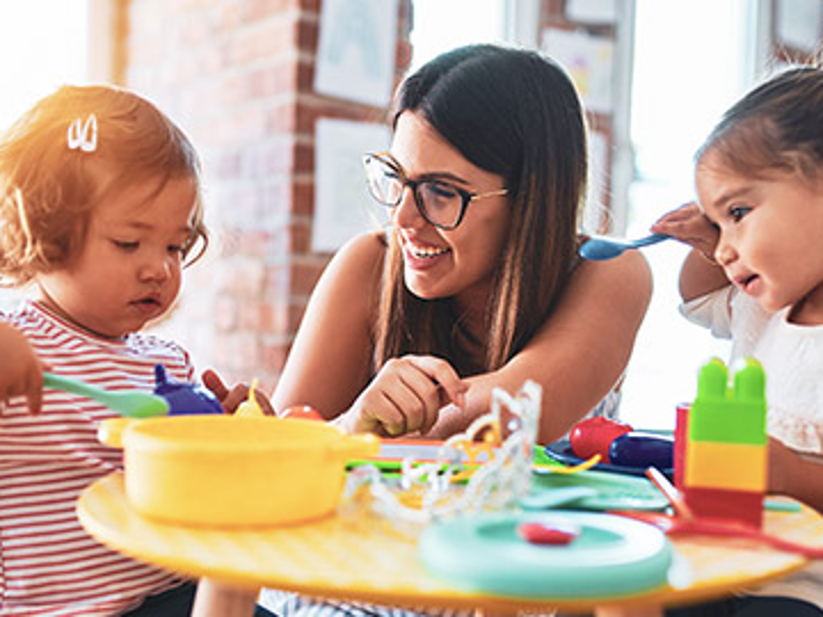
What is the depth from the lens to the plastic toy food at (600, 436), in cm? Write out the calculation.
Edges: (571, 430), (632, 430)
Physical span across the view ≈ 5.8 cm
Apparent span = 632 - 571 = 61 px
Focal length ≈ 910 px
Distance = focal length * physical span / apparent span = 910 * 5.8 / 61 = 86.5 cm
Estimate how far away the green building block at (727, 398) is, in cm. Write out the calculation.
Edges: (718, 359), (718, 442)
Physical span across the view ≈ 5.4 cm
Apparent span = 442 - 359 = 83 px
Distance = focal length * physical span / apparent span = 910 * 5.4 / 83 = 59.2 cm
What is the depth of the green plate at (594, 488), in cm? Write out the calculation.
Edges: (521, 502), (668, 502)
Physical span across the view ≈ 10.7 cm
Apparent span = 668 - 521 = 147 px
Distance = focal length * physical span / apparent span = 910 * 10.7 / 147 = 66.2 cm
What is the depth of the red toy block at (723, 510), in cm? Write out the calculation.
Edges: (684, 500), (764, 510)
Physical span across the view ≈ 5.1 cm
Apparent span = sqrt((764 - 684)^2 + (510 - 500)^2) = 81 px
Distance = focal length * physical span / apparent span = 910 * 5.1 / 81 = 57.3 cm
